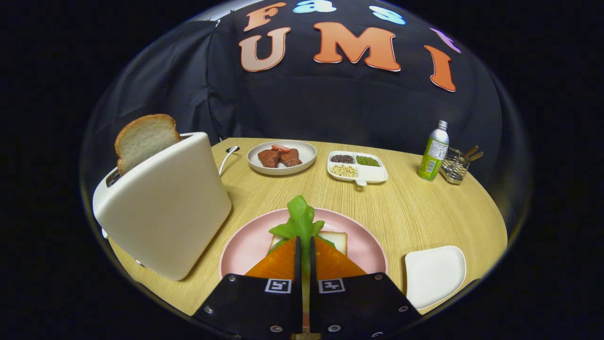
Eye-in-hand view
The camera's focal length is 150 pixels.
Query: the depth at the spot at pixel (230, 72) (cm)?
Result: Approximately 61.6 centimetres.
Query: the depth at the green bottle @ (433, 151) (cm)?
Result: Estimated at 31.5 centimetres.
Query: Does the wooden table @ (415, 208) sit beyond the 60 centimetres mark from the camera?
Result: nope
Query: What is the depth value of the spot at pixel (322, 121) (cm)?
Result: Maybe 66.6 centimetres.
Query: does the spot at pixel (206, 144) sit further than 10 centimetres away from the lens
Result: yep
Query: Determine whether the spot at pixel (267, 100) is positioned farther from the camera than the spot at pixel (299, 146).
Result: yep
